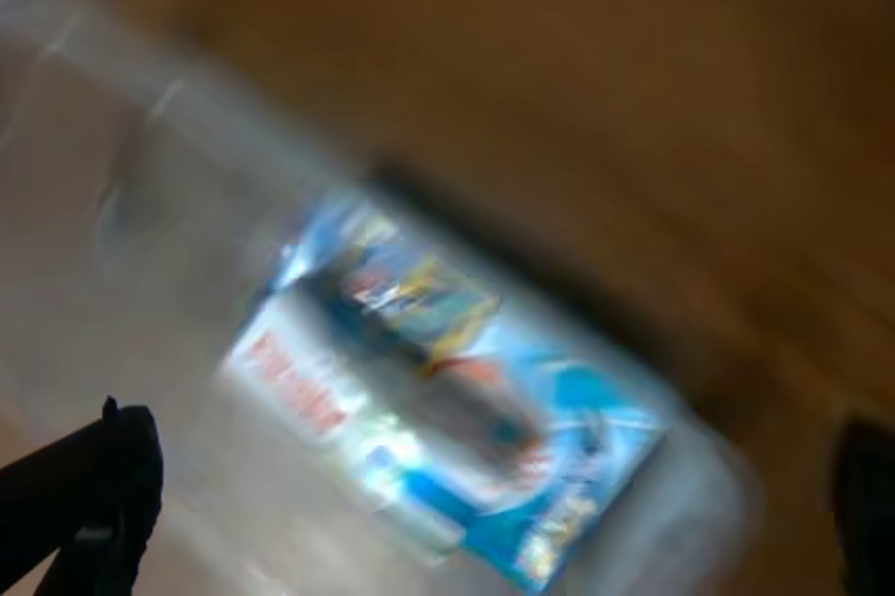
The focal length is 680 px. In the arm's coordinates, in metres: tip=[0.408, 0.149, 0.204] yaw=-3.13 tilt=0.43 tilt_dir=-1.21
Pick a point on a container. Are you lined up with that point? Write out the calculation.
Container: at (97, 189)
Going straight down, the gripper lands at: (570, 283)
Offset right in the picture ≈ -0.242 m
Offset up in the picture ≈ 0.043 m
Picture right, in the arm's axes = (cos(yaw), sin(yaw)) = (cos(-3.13), sin(-3.13)) = (-1.000, -0.012)
Picture up, in the arm's axes = (-sin(yaw), cos(yaw)) = (0.012, -1.000)
Move = offset right × picture right + offset up × picture up = -0.242 × (-1.000, -0.012) + 0.043 × (0.012, -1.000) = (0.243, -0.040) m
Goal = tip + move = (0.408, 0.149) + (0.243, -0.040) = (0.651, 0.109) m
Length of the move = √(0.243² + (-0.040)²) = 0.246 m
Lined up (within 0.02 m)? 0.246 ≥ 0.02, so no
